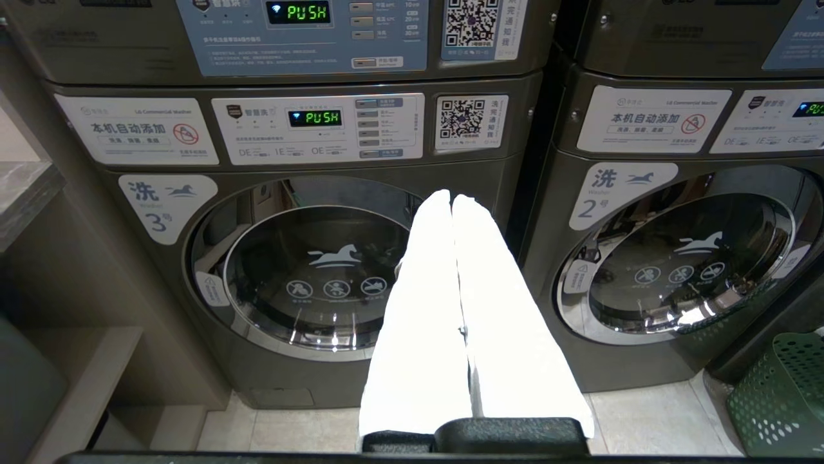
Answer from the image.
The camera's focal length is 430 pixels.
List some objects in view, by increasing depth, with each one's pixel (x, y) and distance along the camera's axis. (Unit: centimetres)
gray washing machine: [674, 38], 53.6 cm
gray washing machine: [274, 163], 62.0 cm
gray washing machine: [667, 216], 78.1 cm
green plastic basket: [777, 408], 104.3 cm

